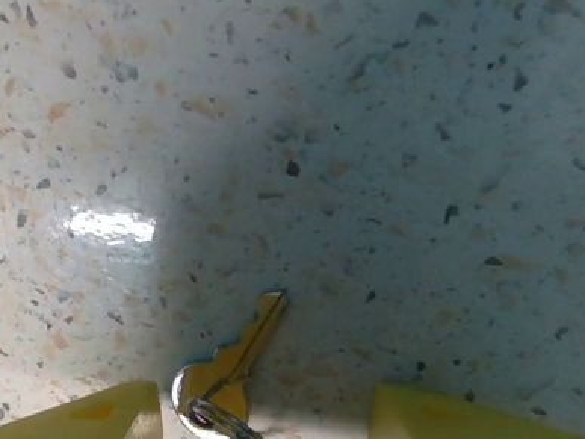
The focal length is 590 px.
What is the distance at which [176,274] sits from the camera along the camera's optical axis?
92 mm

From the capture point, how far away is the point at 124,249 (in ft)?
0.301

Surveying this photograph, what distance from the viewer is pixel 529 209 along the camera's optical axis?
0.078 meters

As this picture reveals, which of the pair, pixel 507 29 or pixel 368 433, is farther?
pixel 368 433

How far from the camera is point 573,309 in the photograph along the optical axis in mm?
82

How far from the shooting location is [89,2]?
0.078 metres

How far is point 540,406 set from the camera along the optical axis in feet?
0.291

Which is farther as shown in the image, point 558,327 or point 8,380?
point 8,380

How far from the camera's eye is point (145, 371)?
0.100 metres

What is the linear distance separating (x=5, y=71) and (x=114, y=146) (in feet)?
0.065

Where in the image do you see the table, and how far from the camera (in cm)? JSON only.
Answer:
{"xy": [451, 49], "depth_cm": 7.2}

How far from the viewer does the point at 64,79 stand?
0.083 m

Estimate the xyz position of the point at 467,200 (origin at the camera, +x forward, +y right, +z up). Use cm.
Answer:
(7.9, 2.3, 0.3)

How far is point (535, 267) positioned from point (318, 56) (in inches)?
1.58

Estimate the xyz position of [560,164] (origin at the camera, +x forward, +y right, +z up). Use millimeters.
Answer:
(75, 33, 7)

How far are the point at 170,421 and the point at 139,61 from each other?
6.2 centimetres

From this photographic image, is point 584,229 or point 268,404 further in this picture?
point 268,404

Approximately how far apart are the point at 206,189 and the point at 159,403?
0.117 ft
